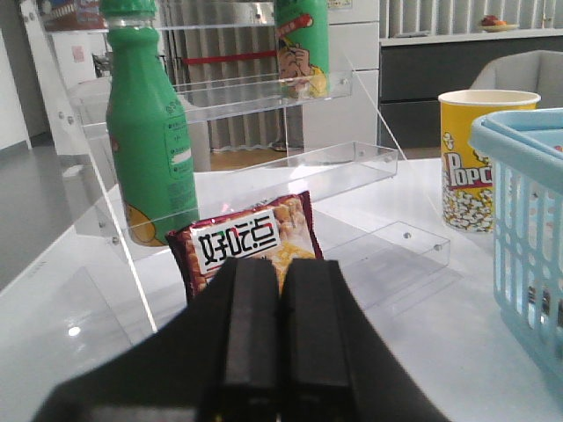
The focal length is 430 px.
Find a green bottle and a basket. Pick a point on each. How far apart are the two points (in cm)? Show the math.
Green bottle: at (145, 118), depth ≈ 34.8 cm
Basket: at (521, 141), depth ≈ 32.0 cm
Gap in the image plane ≈ 28.6 cm
Depth gap = 34.8 - 32.0 = 2.8 cm
Distance = sqrt(gap in the image plane^2 + depth gap^2) = sqrt(28.6^2 + 2.8^2) = 28.7 cm
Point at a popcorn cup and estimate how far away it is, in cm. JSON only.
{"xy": [466, 169], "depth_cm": 57.4}
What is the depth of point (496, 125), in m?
0.356
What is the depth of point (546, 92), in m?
1.633
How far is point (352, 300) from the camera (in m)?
0.096
